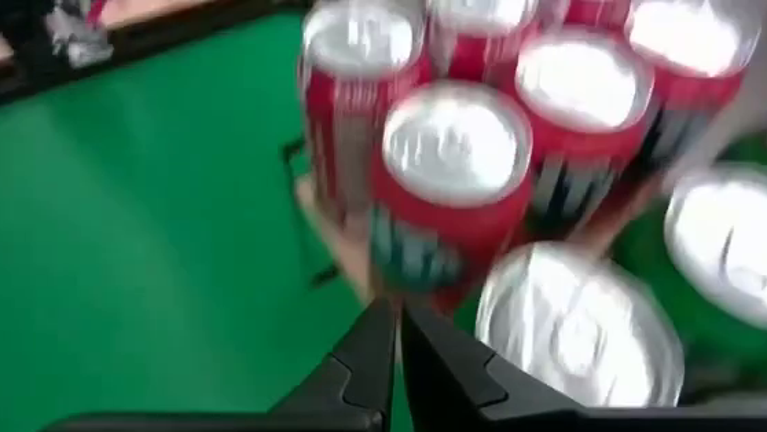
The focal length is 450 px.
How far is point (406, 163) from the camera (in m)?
0.159
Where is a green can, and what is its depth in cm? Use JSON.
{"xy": [712, 246], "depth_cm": 13.6}
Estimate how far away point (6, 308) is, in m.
0.425
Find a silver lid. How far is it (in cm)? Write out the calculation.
Location: (455, 145)
Endpoints: (382, 145), (531, 145)
Span in the image = 531 - 382 = 149 px
Real span ≈ 5.4 cm
Distance from the camera = focal length × real span / span in the image = 450 × 5.4 / 149 = 16.3 cm
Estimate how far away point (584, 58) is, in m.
0.187
